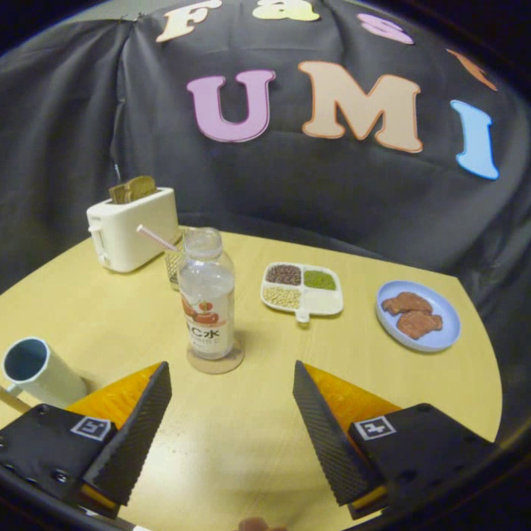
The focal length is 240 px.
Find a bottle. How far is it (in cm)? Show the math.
Location: (207, 295)
Edge pixels: (179, 293), (234, 293)
Size in pixels = 234 - 179 = 55 px
Real size ~ 5.8 cm
Distance from the camera = focal length * real size / size in pixels = 240 * 5.8 / 55 = 25.3 cm
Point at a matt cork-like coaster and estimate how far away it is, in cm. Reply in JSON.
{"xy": [215, 366], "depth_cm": 32.7}
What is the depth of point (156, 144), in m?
0.749
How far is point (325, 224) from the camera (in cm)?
70.0
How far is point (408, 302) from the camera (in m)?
0.398
